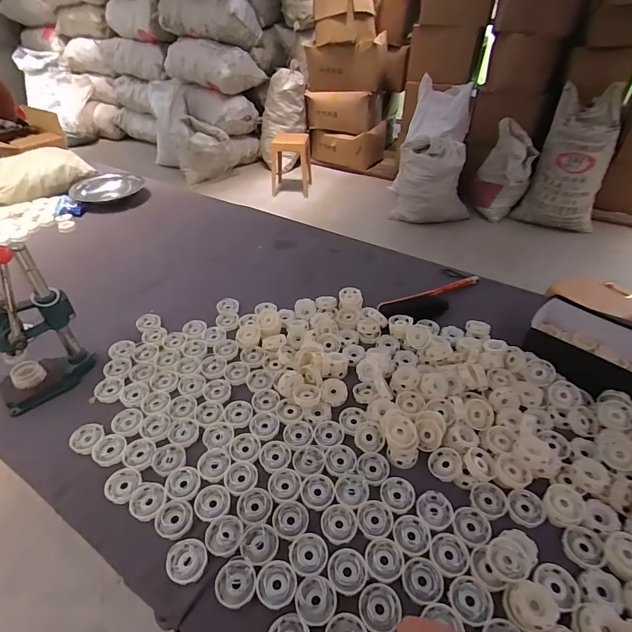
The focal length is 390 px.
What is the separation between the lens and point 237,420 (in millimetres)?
799

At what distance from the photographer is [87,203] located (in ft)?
4.851

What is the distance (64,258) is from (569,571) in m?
1.486

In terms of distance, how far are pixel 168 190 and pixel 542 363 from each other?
4.575 feet

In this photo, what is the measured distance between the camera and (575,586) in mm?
564

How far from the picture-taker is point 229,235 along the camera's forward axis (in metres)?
1.374

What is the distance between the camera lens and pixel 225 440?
76.4 centimetres

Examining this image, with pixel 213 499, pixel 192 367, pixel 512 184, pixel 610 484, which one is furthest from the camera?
pixel 512 184

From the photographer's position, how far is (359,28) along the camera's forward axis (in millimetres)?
2055

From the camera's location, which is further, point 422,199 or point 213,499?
point 422,199

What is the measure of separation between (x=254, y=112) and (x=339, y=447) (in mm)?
2394

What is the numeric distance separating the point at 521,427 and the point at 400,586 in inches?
12.52

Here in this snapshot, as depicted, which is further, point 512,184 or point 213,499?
point 512,184

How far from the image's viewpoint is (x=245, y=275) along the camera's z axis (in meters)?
1.236

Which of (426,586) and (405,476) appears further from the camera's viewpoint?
(405,476)

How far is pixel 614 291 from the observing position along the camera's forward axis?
0.880 metres

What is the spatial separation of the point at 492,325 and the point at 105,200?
56.58 inches

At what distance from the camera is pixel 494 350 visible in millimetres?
765

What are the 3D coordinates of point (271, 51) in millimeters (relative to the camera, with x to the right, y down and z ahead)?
(-281, -1676, 2459)

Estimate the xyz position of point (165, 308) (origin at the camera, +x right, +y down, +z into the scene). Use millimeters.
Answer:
(-412, -19, 1060)

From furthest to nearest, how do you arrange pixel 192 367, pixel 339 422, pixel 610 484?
1. pixel 192 367
2. pixel 339 422
3. pixel 610 484

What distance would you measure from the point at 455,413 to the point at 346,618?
1.205 ft

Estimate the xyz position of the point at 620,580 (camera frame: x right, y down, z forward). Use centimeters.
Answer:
(44.7, 38.9, 57.1)
